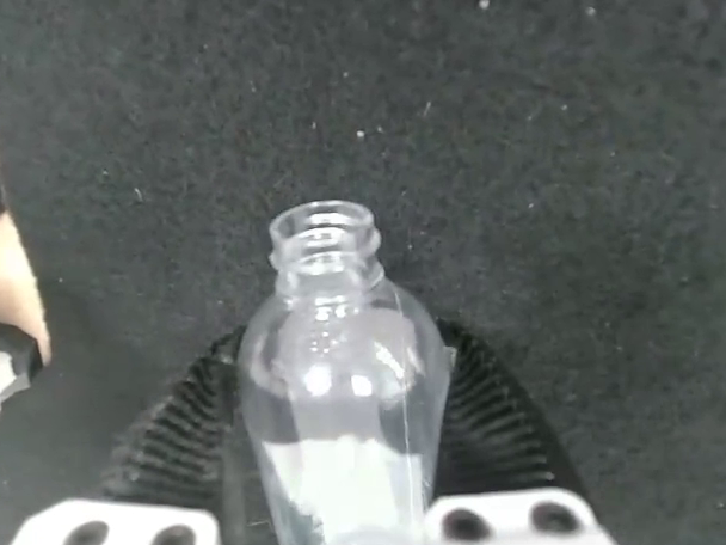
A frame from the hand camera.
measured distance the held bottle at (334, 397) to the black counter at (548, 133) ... 0.07m
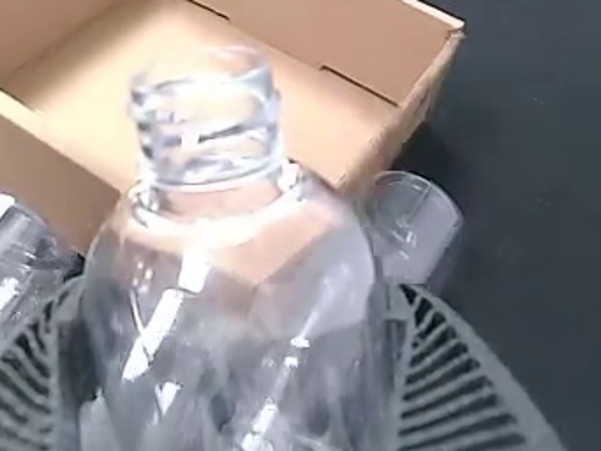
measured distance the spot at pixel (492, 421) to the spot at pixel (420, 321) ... 0.02m
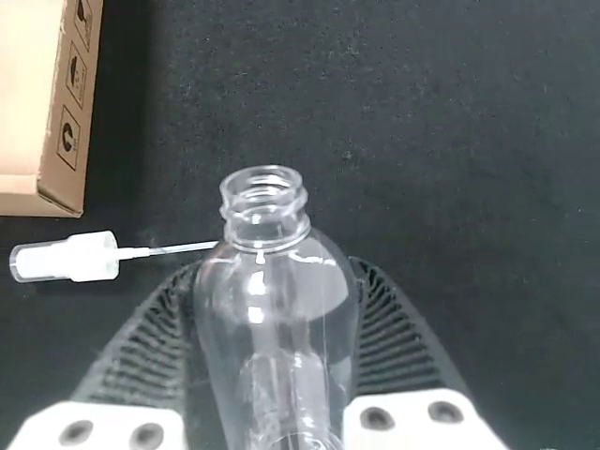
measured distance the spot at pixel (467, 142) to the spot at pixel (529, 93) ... 0.05m
